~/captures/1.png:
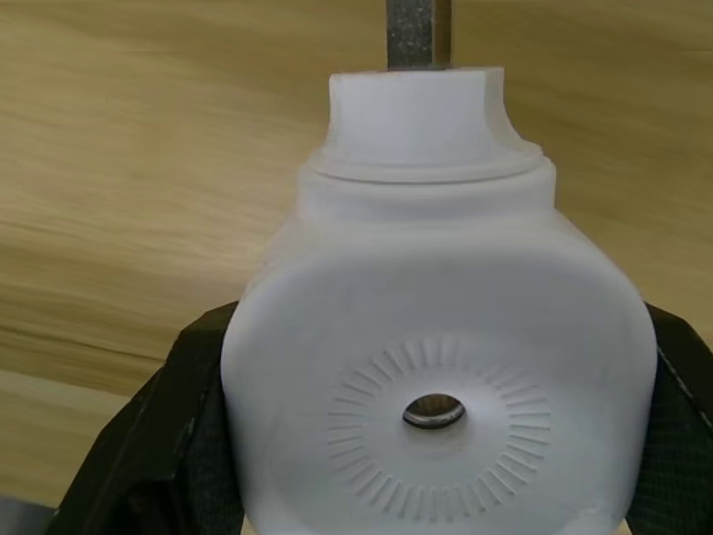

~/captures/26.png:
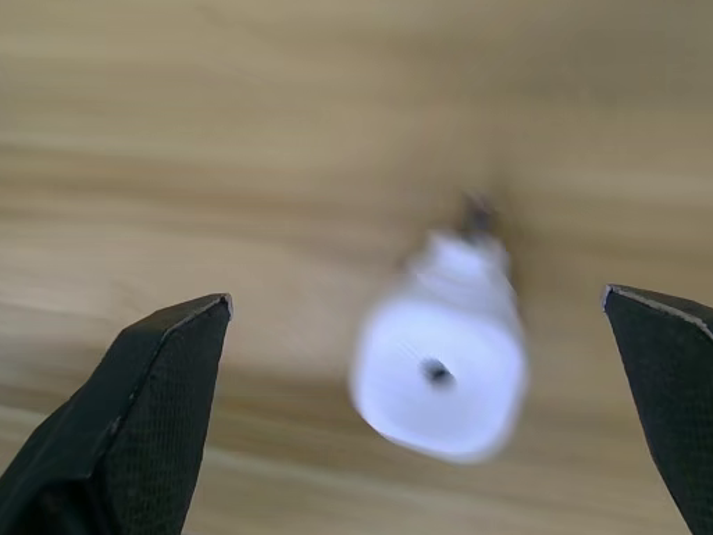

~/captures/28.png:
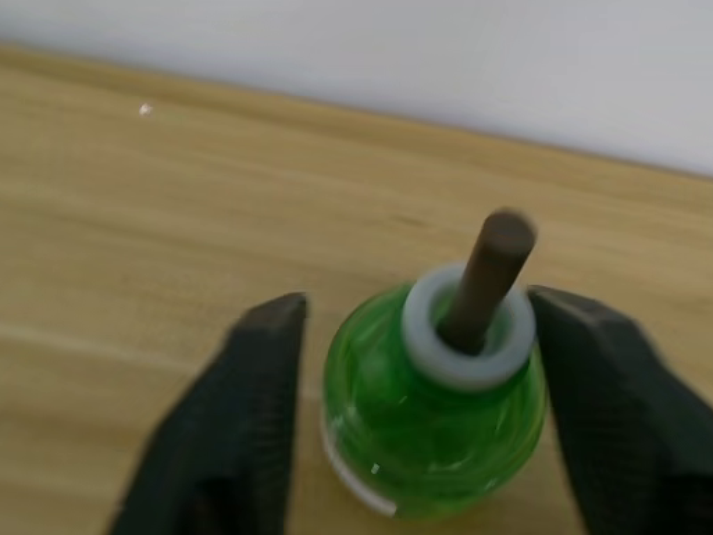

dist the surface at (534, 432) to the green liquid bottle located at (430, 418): 22 millimetres.
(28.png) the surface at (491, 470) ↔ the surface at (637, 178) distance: 138 millimetres.
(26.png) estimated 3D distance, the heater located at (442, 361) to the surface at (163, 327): 97 millimetres.
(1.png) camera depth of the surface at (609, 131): 104 millimetres.
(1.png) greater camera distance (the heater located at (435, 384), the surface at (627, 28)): The surface at (627, 28).
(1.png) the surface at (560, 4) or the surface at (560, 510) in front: The surface at (560, 510).
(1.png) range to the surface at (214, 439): 70 millimetres.
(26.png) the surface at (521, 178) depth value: 174 millimetres.
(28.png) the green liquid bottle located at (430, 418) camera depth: 95 millimetres.
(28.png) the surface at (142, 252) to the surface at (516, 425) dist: 103 millimetres.
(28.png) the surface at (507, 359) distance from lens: 84 millimetres.
